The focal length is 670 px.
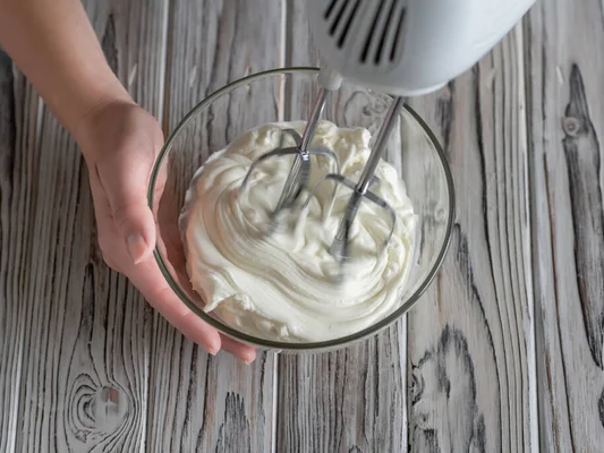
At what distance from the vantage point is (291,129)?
0.64m

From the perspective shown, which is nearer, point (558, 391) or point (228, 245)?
point (228, 245)

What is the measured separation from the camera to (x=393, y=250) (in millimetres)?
591

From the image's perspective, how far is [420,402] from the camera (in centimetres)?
67

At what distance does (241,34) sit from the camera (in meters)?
0.79

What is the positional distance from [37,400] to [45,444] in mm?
43

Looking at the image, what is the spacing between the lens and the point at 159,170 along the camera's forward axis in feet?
1.96

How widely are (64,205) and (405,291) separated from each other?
38 cm

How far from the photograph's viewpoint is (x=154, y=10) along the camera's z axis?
796 mm

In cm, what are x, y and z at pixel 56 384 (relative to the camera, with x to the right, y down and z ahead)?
(-24, 16, 67)

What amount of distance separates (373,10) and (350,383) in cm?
44

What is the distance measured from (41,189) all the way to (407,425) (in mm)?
457

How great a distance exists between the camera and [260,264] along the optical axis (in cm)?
57

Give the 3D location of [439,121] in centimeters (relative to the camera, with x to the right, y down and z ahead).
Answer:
(16, -12, 76)

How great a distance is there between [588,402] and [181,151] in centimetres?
48

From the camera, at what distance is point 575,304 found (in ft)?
2.32

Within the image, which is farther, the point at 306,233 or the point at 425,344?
the point at 425,344

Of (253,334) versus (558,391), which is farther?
(558,391)

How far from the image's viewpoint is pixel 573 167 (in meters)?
0.75

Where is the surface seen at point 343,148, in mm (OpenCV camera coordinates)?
(38, -71, 613)

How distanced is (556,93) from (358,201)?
38 centimetres
